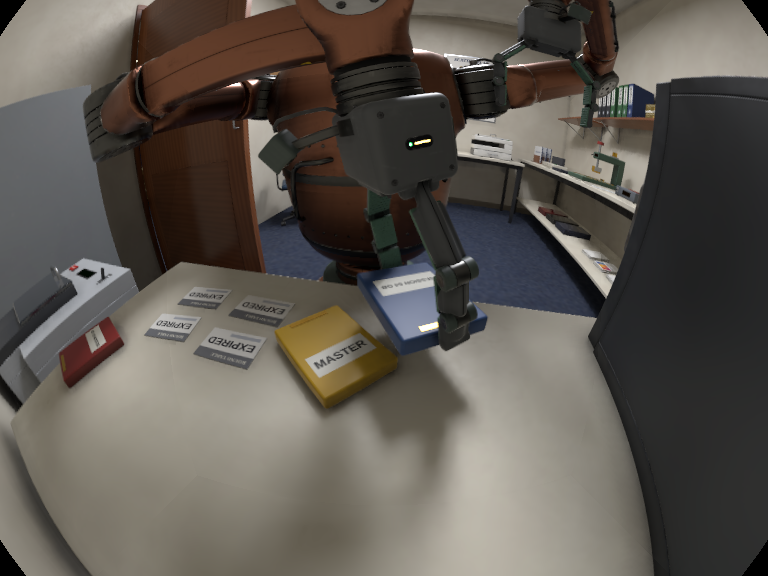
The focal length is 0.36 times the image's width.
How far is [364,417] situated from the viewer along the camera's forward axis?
234 mm

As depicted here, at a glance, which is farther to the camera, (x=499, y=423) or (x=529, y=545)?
(x=499, y=423)

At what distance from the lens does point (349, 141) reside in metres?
0.177

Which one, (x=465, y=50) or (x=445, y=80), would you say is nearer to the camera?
(x=445, y=80)

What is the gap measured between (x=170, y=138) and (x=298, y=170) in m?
1.360

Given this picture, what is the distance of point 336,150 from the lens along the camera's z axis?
43.2cm

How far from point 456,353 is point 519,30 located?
1.639 feet

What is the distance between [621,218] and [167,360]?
3019mm

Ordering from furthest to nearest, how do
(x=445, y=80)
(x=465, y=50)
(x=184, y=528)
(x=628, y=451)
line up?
(x=465, y=50) > (x=445, y=80) > (x=628, y=451) > (x=184, y=528)

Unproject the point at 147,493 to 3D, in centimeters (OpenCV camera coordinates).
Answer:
(-20.5, 17.8, 12.8)

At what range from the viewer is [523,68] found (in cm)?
36.7

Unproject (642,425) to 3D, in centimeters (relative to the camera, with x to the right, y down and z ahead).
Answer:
(25.8, 13.7, 16.5)

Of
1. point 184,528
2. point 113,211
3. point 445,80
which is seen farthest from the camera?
point 113,211

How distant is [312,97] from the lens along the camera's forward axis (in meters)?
0.378

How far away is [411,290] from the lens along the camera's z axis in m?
0.277

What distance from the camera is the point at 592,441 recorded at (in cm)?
19.0

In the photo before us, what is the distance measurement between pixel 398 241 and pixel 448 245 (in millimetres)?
412

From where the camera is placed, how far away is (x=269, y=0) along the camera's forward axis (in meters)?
1.654

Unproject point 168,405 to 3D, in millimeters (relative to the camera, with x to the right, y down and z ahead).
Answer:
(-229, 125, 212)

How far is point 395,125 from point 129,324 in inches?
18.64

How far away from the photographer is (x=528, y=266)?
211.0 centimetres

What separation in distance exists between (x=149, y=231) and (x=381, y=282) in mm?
2047

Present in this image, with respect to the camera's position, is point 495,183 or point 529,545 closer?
point 529,545
